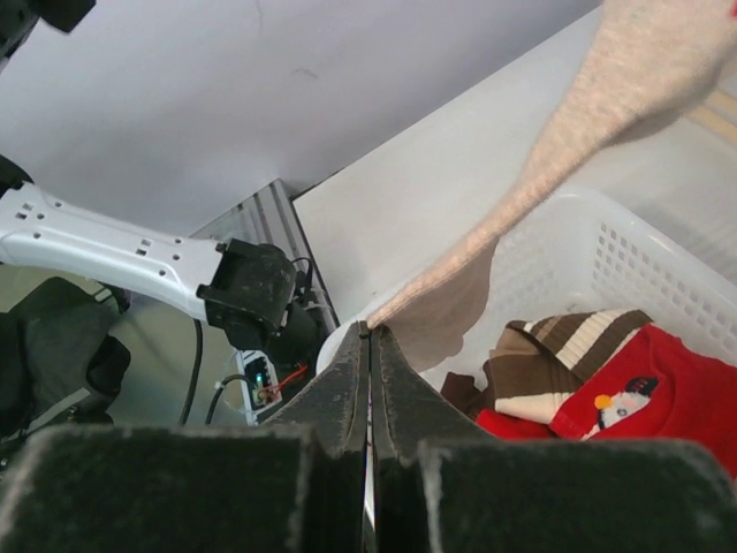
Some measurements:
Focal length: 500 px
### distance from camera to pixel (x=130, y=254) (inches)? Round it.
17 in.

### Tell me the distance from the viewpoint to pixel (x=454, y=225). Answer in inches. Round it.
22 in.

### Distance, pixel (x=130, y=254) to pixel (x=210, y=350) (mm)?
223 mm.

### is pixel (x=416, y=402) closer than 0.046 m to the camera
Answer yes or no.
No.

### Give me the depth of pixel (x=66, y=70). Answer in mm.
588 mm.

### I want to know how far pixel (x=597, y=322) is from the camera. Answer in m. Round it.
0.37 m.

